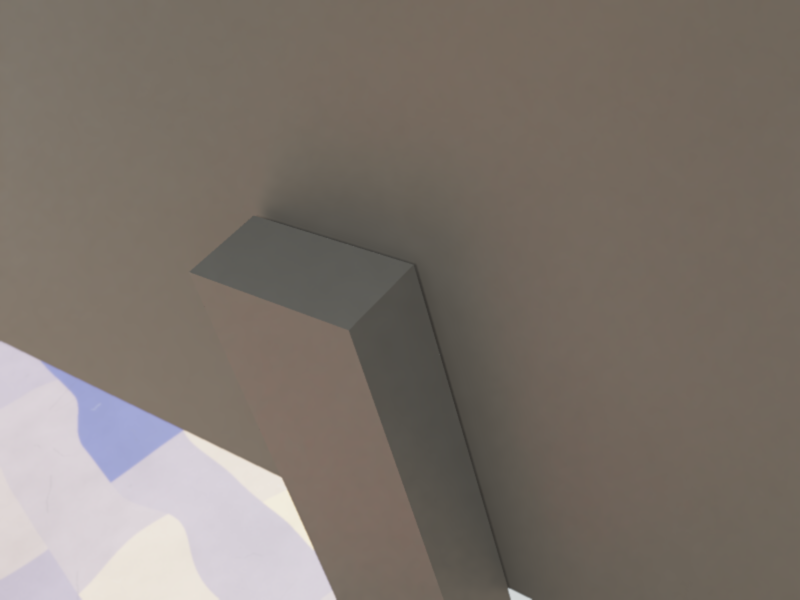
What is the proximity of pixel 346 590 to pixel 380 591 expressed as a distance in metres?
0.02

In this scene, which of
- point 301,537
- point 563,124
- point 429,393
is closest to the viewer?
point 563,124

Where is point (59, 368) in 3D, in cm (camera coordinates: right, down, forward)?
(-14.5, 2.9, 50.3)

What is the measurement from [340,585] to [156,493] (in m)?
0.29

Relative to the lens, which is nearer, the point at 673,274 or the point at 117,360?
the point at 673,274

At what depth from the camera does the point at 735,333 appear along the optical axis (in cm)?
23.1

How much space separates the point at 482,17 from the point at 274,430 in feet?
0.50

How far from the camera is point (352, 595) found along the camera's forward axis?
379 mm

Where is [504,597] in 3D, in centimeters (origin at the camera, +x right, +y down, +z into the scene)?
(3.2, 9.1, 36.4)

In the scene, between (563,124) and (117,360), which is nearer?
(563,124)

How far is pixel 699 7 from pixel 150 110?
172mm

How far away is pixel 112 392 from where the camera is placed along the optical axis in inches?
18.92

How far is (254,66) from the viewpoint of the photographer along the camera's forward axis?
27.4 centimetres

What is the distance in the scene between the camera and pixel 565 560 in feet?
1.09

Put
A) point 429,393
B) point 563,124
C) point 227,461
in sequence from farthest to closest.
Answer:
point 227,461, point 429,393, point 563,124

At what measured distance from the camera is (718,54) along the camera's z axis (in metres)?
0.19

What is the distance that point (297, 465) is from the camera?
33.9 centimetres

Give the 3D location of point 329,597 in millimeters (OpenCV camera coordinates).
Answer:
(-34, 143, 567)

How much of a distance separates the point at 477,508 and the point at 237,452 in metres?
0.13

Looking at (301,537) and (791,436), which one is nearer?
(791,436)

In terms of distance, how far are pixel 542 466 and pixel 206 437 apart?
0.18m

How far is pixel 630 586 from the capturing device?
0.32 meters

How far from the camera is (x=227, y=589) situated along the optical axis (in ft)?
1.92
